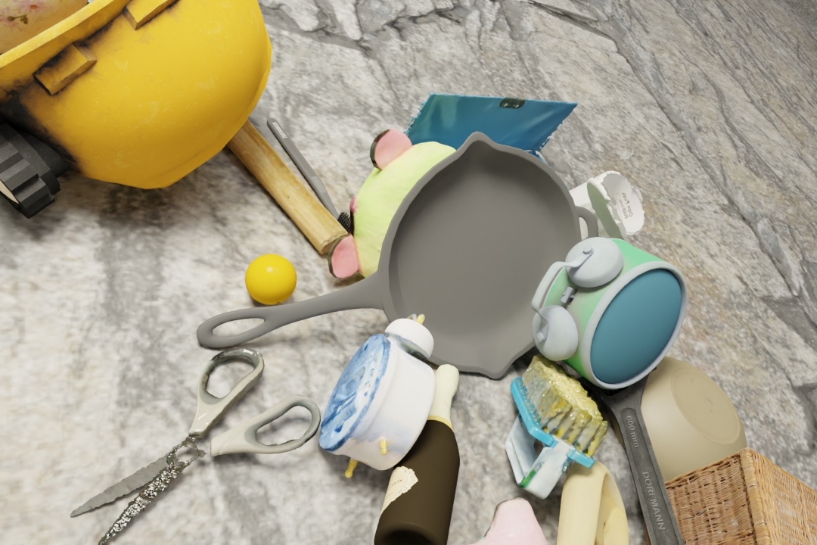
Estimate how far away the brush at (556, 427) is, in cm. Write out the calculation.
Edge pixels: (543, 356), (543, 499)
Real size across the view ≈ 11.6 cm
Apparent size = 499 − 356 = 143 px
Focal length ≈ 690 px
Distance from the camera = focal length × real size ÷ apparent size = 690 × 11.6 ÷ 143 = 56.0 cm
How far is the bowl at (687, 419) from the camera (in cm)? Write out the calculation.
Edge pixels: (665, 357), (708, 465)
Real size across the view ≈ 11.2 cm
Apparent size = √((708 − 665)² + (465 − 357)²) = 116 px
Distance from the camera = focal length × real size ÷ apparent size = 690 × 11.2 ÷ 116 = 66.6 cm
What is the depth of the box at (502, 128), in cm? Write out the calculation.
Edge pixels: (406, 133), (576, 104)
Real size across the view ≈ 18.8 cm
Apparent size = √((576 − 406)² + (133 − 104)²) = 172 px
Distance from the camera = focal length × real size ÷ apparent size = 690 × 18.8 ÷ 172 = 75.4 cm
